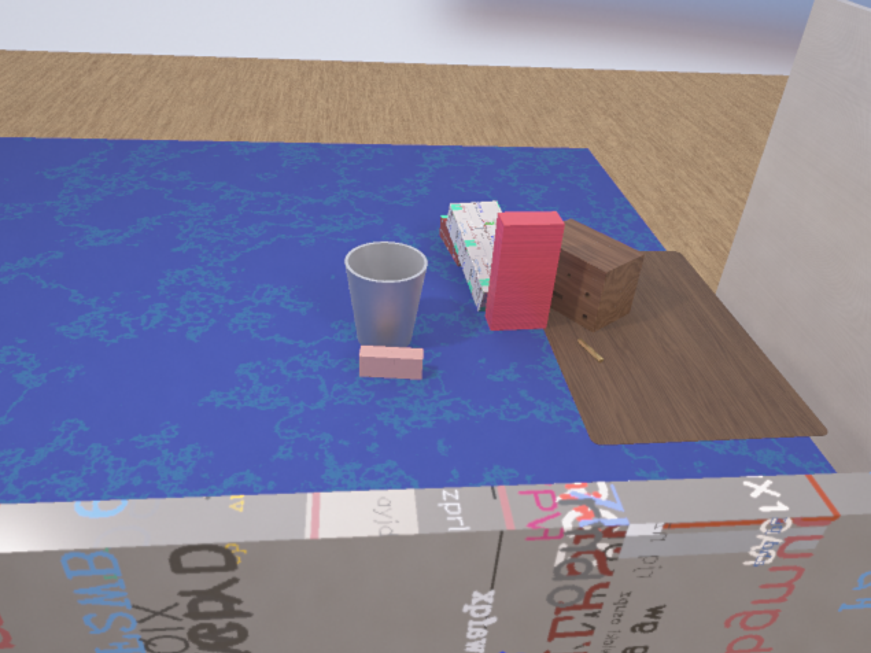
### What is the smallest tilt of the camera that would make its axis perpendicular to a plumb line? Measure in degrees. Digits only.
35

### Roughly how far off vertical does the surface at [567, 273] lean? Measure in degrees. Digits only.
0

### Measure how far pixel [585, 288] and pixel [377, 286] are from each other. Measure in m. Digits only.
0.241

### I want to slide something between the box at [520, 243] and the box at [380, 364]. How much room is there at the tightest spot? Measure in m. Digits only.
0.105

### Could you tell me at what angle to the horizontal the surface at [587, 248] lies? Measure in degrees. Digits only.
0

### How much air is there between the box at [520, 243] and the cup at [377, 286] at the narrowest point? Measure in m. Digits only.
0.076

